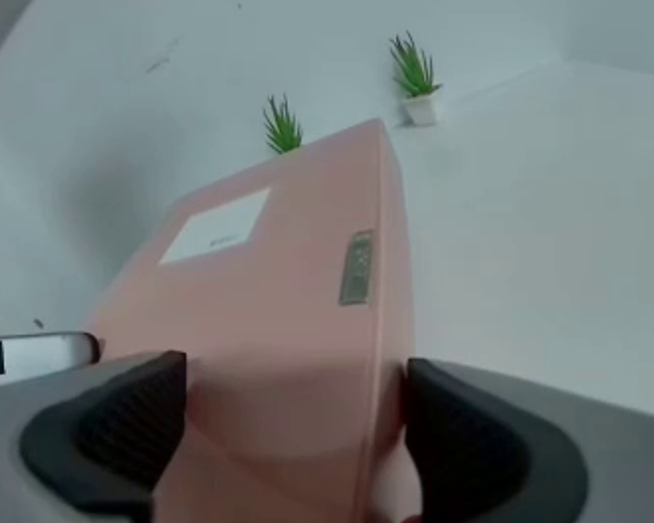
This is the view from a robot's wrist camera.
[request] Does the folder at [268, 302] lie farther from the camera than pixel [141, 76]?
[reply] No.
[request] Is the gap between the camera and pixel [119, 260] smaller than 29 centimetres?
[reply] No.
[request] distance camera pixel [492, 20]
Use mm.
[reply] Looks like 338 millimetres.
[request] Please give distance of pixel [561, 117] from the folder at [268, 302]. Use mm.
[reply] Straight line: 381 millimetres.
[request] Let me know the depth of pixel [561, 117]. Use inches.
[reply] Estimated at 10.9 inches.
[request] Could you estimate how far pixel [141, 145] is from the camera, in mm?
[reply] Pixel [141, 145] sits about 474 millimetres away.
